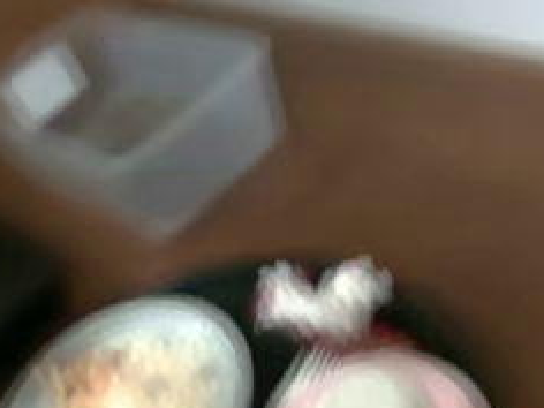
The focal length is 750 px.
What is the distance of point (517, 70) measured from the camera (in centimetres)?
69.7

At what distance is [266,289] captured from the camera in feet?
1.874

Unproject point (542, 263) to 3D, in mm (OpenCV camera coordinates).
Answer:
(184, 42, 522)

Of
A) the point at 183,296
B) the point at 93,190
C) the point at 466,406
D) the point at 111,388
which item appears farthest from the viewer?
the point at 93,190

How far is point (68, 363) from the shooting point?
556 millimetres

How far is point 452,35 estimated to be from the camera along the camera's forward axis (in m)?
0.767

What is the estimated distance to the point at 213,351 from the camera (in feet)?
1.749

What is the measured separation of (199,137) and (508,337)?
0.304m

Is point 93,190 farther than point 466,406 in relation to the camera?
Yes

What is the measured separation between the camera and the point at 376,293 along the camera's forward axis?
509 mm

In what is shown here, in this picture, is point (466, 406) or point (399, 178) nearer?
point (466, 406)

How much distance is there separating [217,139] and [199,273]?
0.421 feet

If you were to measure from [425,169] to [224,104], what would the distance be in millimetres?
179

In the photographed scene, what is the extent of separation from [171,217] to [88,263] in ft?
0.303

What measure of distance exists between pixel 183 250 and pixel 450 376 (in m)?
0.298

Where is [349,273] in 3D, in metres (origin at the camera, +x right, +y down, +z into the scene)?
(0.052, 0.048, 0.518)

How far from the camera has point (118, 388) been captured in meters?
0.525

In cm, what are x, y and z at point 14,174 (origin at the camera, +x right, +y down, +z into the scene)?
(-29.4, -3.4, 84.0)

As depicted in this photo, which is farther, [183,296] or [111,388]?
[183,296]

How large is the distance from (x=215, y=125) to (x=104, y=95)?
1.036ft

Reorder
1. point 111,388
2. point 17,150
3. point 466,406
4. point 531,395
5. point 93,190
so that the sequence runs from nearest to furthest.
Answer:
point 466,406 < point 531,395 < point 111,388 < point 93,190 < point 17,150

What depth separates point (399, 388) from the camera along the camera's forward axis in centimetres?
36.9

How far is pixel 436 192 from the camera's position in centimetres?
61.0
